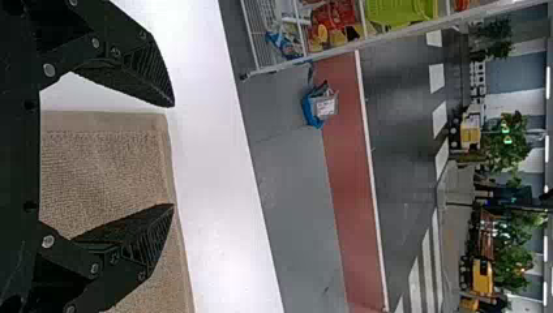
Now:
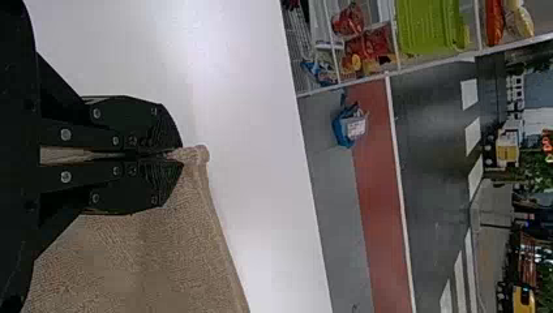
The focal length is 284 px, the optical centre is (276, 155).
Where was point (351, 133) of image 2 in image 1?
[320, 113]
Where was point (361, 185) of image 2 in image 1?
[332, 167]
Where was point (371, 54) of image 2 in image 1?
[337, 24]
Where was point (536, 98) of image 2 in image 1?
[496, 84]
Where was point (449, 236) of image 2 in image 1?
[417, 216]
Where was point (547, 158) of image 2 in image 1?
[505, 139]
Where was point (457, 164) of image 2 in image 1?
[425, 147]
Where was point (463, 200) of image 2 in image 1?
[431, 181]
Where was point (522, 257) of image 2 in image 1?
[481, 232]
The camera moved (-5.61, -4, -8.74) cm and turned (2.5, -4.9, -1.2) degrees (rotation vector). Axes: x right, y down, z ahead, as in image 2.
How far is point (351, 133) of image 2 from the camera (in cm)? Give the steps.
Match in image 1: (320, 113)
Lens distortion: small
With the camera's turn undone = (320, 113) rotated by (-2.5, 4.9, 1.2) degrees = (346, 126)
Disparity in y = 126 - 133 = -7 px, too small to triangulate
Estimated depth ≈ 196.2 cm
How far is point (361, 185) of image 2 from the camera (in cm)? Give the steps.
Match in image 1: (332, 167)
Lens distortion: small
With the camera's turn undone = (332, 167) rotated by (-2.5, 4.9, 1.2) degrees = (358, 181)
Disparity in y = 181 - 185 = -4 px, too small to triangulate
Estimated depth ≈ 229.0 cm
